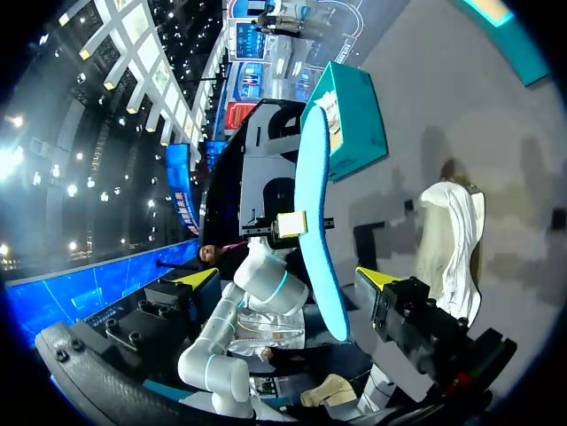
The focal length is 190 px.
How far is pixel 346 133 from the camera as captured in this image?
40.6 cm

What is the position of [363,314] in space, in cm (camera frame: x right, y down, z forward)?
(24.4, 35.2, 49.1)

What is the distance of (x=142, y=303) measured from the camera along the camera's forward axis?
0.178ft

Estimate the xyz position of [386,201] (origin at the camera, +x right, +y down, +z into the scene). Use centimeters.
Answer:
(26.0, -0.7, 44.4)

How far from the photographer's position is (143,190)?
14.968ft

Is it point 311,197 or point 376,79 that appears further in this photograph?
point 376,79

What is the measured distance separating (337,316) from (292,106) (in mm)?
3239

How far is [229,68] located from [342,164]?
808.7 centimetres

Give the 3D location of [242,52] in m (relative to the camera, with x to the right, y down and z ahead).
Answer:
(-1.676, -5.627, 5.153)

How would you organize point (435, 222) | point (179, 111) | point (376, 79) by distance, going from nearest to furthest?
point (435, 222)
point (376, 79)
point (179, 111)

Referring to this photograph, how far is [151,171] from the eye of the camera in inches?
190.33

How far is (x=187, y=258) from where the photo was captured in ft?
18.804

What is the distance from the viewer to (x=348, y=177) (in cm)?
65.7

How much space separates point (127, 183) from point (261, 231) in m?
5.822

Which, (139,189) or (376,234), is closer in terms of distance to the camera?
(376,234)

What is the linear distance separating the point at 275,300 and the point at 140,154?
20.197 feet

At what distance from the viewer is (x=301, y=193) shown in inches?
7.97

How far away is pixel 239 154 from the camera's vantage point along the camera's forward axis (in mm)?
2669

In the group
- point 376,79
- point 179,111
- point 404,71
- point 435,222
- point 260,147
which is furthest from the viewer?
point 179,111

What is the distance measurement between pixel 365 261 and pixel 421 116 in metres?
0.434

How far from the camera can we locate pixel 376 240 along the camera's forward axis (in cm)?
47.9

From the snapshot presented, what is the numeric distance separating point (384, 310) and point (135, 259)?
621.1 cm

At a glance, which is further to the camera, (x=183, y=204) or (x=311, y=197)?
(x=183, y=204)
